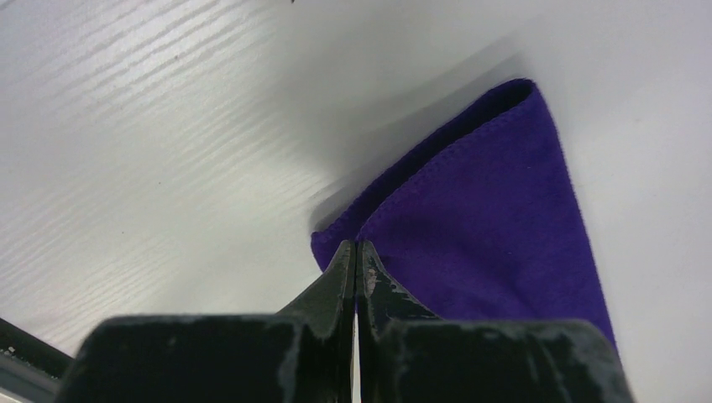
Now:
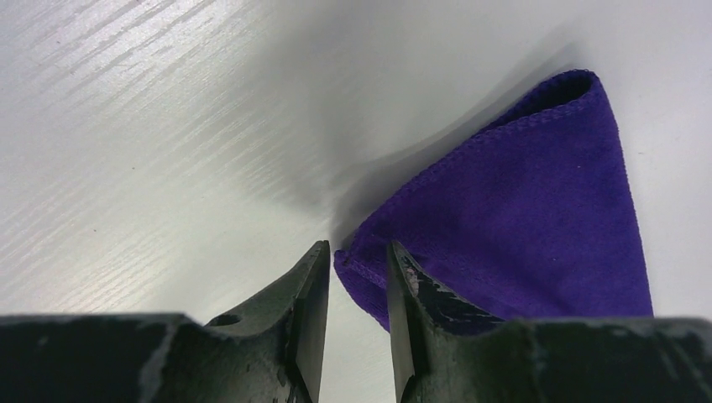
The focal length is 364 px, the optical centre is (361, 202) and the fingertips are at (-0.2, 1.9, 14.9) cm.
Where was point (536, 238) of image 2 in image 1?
[492, 233]
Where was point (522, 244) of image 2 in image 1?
[481, 238]
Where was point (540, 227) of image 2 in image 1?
[495, 222]
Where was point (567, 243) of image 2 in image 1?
[521, 239]
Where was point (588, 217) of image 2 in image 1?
[539, 214]
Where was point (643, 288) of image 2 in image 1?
[595, 287]
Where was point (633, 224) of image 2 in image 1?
[580, 223]
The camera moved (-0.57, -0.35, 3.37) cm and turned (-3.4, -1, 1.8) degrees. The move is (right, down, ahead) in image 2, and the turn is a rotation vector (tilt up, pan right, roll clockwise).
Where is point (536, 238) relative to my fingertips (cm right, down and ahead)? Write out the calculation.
Same point in image 1: (492, 233)
Lens distortion: small
Corrected for the turn = (492, 233) rotated by (3.4, 1, -1.8) degrees = (499, 207)
Parallax in x = 499 − 536 = -37 px
Pixels from centre = 499 − 361 = 138 px
Depth = (focal length × move right − pixels from centre × move ahead) ÷ parallax = (364 × (-0.57) − 138 × 3.37) ÷ (-37) = (-207.48 − 465.06) ÷ (-37) = -672.54 ÷ (-37) = 18.2 cm
Right of the camera = (x − centre x) × depth ÷ focal length = (536 − 361) × 18.2 ÷ 364 = 8.8 cm
Down from the camera = (y − centre y) × depth ÷ focal length = (238 − 202) × 18.2 ÷ 364 = 1.8 cm
Offset = (right, down, depth) − fingertips = (8.8, 1.8, 18.2) − (-0.2, 1.9, 14.9) = (9.0, -0.1, 3.3) cm
Would the fingertips close on that exact spot? no
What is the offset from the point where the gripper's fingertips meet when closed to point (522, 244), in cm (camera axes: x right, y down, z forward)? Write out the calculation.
Same point in image 1: (481, 238)
Lens distortion: small
Corrected for the turn = (481, 238) rotated by (3.4, 1, -1.8) degrees = (488, 213)
Parallax in x = 488 − 522 = -34 px
Pixels from centre = 488 − 361 = 127 px
Depth = (focal length × move right − pixels from centre × move ahead) ÷ parallax = (364 × (-0.57) − 127 × 3.37) ÷ (-34) = (-207.48 − 427.99) ÷ (-34) = -635.47 ÷ (-34) = 18.7 cm
Right of the camera = (x − centre x) × depth ÷ focal length = (522 − 361) × 18.7 ÷ 364 = 8.3 cm
Down from the camera = (y − centre y) × depth ÷ focal length = (244 − 202) × 18.7 ÷ 364 = 2.2 cm
Offset = (right, down, depth) − fingertips = (8.3, 2.2, 18.7) − (-0.2, 1.9, 14.9) = (8.5, 0.3, 3.8) cm
Would the fingertips close on that exact spot? no
